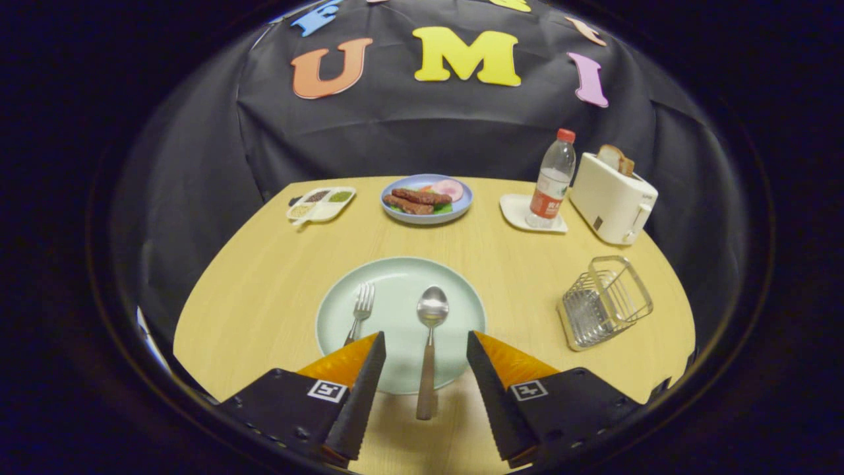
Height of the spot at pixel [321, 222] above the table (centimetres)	0
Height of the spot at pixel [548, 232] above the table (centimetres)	0
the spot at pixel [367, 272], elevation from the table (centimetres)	2
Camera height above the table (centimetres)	25
